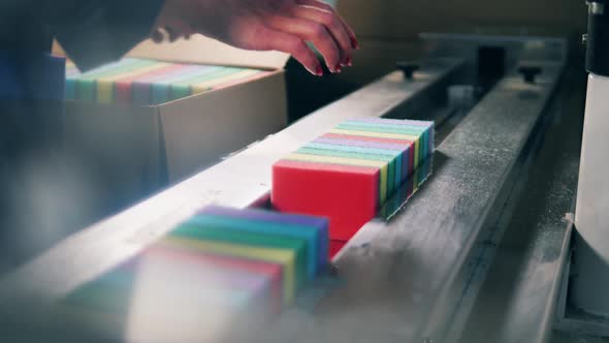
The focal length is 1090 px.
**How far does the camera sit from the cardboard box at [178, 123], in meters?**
Maybe 1.291 meters.

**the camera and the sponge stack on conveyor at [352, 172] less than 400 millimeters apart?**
no

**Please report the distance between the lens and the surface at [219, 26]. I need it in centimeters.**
The depth is 105.4 centimeters.

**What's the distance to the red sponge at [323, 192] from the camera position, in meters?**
0.948 meters or so.

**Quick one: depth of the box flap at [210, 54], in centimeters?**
Its depth is about 163.9 centimeters.

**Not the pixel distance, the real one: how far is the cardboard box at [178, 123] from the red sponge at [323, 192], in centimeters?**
About 38.9 centimeters apart.

